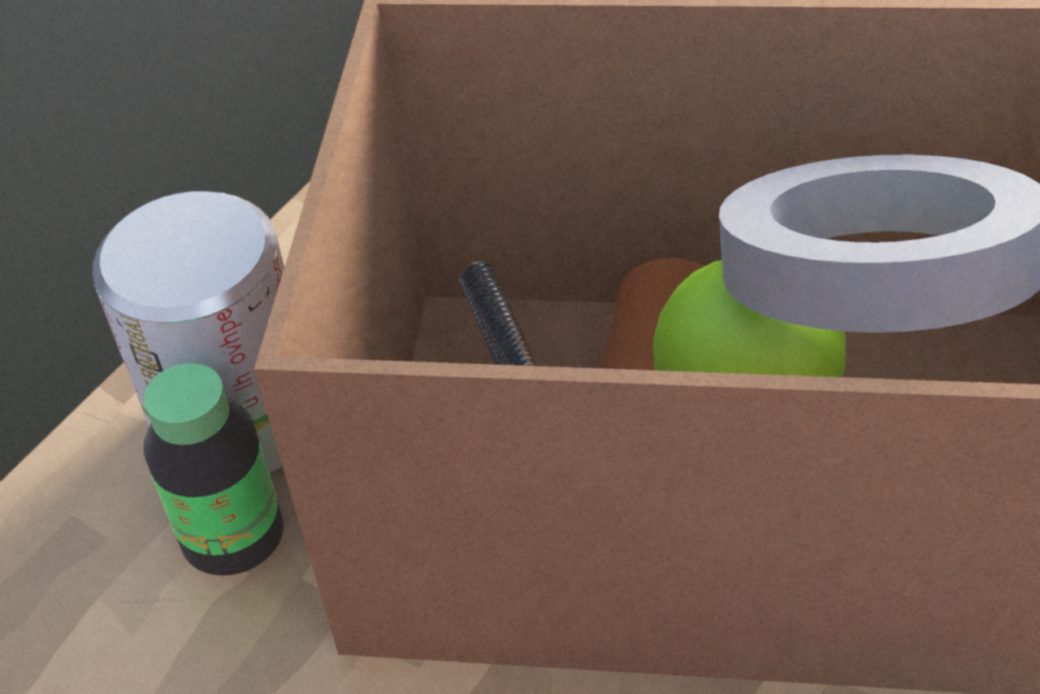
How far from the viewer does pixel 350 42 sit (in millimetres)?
1355

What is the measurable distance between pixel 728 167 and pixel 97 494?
0.307 m

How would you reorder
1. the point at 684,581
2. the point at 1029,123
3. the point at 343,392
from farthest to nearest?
the point at 1029,123 > the point at 684,581 > the point at 343,392

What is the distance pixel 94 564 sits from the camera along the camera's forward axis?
2.181 ft

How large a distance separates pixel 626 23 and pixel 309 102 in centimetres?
74.8

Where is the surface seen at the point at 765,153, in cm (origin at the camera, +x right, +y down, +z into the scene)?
(10.3, -8.1, 66.4)

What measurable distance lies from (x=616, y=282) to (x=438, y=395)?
0.804 ft

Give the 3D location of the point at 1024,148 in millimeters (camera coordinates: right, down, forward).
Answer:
(206, -81, 647)

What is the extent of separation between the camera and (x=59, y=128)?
1.094 meters

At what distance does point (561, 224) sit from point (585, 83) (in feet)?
0.265

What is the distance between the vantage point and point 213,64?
1210 mm

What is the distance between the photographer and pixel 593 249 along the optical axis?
71.7cm

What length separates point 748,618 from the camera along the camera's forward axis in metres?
0.574

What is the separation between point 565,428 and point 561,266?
0.231 meters

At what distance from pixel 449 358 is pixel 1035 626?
287 mm

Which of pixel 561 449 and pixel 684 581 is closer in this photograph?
pixel 561 449

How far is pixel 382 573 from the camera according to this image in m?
0.580

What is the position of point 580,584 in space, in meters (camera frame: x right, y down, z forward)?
(0.022, 0.086, 0.571)

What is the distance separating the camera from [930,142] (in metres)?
0.650

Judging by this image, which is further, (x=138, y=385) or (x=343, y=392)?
(x=138, y=385)

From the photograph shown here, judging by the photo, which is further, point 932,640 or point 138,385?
point 138,385

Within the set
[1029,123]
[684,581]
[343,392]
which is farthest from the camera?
[1029,123]

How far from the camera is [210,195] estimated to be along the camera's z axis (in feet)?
2.134
